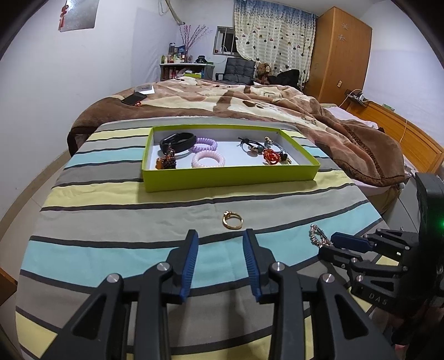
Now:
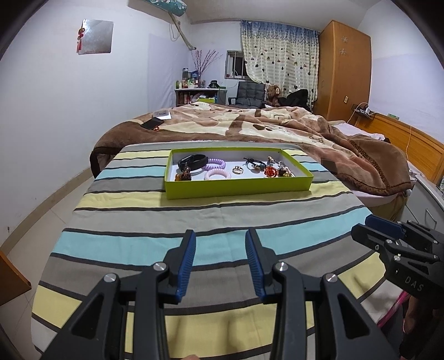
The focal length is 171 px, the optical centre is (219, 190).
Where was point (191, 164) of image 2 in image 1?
[175, 145]
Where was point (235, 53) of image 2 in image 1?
[226, 29]
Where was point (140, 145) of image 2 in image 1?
[118, 123]
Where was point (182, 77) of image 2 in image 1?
[168, 52]
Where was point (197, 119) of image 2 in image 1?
[182, 94]
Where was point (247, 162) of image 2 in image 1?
[242, 143]
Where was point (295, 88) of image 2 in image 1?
[287, 67]
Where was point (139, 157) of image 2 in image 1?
[115, 136]
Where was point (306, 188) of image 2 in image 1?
[311, 178]
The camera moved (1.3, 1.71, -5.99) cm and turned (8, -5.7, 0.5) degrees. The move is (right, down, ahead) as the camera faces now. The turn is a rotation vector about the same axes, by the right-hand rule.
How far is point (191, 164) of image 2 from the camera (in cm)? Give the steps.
Same point in image 1: (175, 145)
Lens distortion: small
Without the rotation = (175, 145) rotated by (-8, 5.7, -0.5) degrees = (193, 171)
Disparity in y = 171 - 164 = 7 px, too small to triangulate
Depth ~ 33.5 cm
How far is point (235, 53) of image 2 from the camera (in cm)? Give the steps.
Same point in image 1: (226, 29)
Lens distortion: too large to triangulate
Depth ~ 214.5 cm
